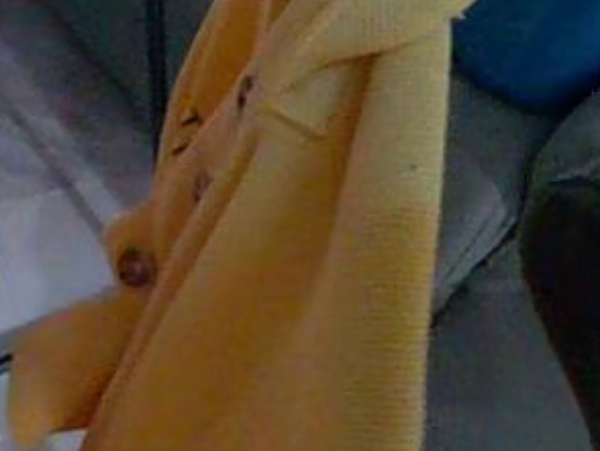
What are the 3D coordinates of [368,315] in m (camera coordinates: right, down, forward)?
(0.010, 0.013, 0.123)

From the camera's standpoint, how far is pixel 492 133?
2.132 ft

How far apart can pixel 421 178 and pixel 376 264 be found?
0.047ft

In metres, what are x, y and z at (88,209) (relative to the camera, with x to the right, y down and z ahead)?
(-0.256, -0.020, 0.986)

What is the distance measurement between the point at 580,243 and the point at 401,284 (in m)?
0.034

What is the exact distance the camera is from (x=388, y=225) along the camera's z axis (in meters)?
0.124

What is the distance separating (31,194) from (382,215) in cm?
91.1

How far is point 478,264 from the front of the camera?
710 mm

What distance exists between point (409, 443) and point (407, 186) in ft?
0.118

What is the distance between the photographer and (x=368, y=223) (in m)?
0.126

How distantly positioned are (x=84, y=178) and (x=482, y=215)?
542 millimetres

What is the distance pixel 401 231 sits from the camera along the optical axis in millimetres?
124

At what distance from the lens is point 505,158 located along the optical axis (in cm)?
64.4

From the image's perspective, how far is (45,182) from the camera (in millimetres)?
987

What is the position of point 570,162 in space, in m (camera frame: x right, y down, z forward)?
(0.190, -0.046, 0.607)

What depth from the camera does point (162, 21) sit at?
74.1 centimetres

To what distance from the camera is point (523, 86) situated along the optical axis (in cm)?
64.2
